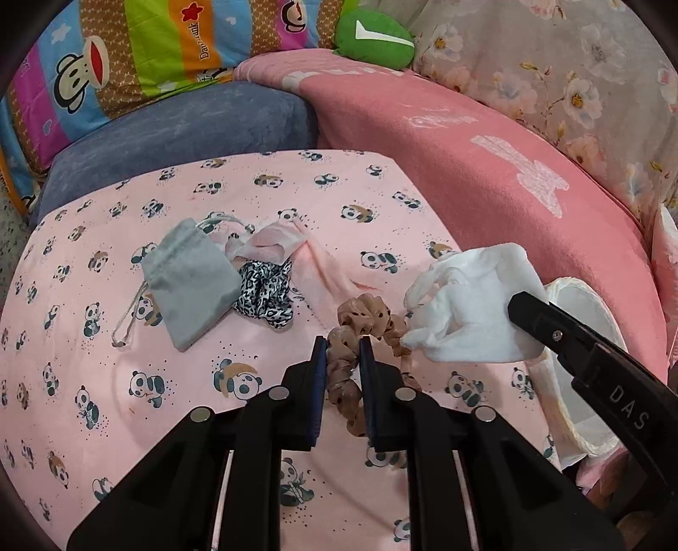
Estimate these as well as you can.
spatial distance the panda-print cloth at (127, 339) to the tan dotted scrunchie at (365, 318) = 19 cm
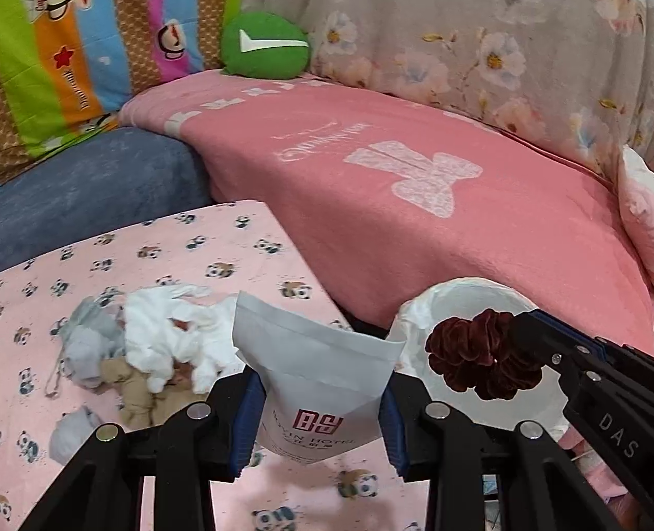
spatial distance the red logo at (318, 422) to the dark red velvet hair scrunchie at (487, 354) = 10 cm
